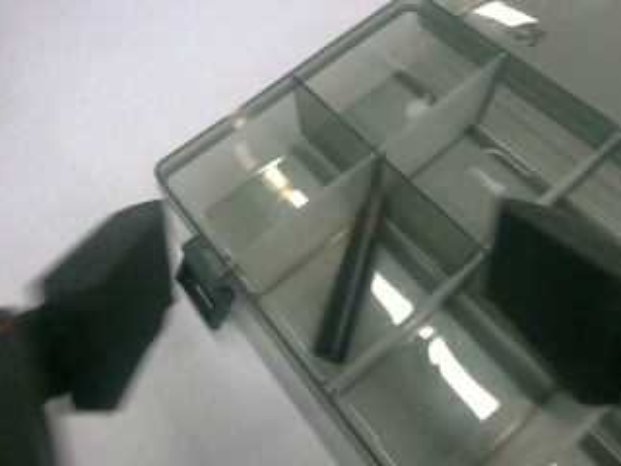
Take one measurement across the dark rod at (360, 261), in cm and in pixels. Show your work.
Physical size ~ 1.2 cm
Endpoints: (344, 256), (373, 266)
Size in pixels = sqrt((373 - 344)**2 + (266 - 256)**2) = 31 px
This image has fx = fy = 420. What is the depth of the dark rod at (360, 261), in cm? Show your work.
Distance from the camera = focal length * physical size / size in pixels = 420 * 1.2 / 31 = 16.3 cm
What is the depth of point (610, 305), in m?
0.067
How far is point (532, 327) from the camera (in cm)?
8.5
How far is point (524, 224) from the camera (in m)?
0.086
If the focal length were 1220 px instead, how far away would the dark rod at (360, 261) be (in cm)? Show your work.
Distance from the camera = focal length * physical size / size in pixels = 1220 * 1.2 / 31 = 47.2 cm
